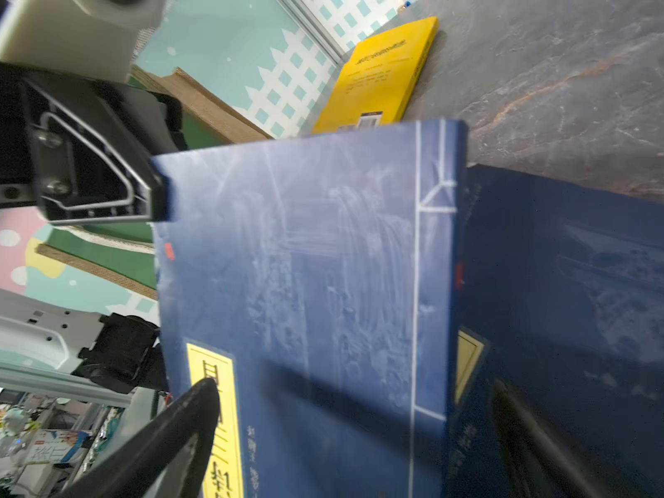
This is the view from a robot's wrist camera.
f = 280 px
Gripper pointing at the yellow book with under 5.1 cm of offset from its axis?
No
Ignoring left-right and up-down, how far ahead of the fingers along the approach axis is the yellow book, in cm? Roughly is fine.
Still 38 cm.
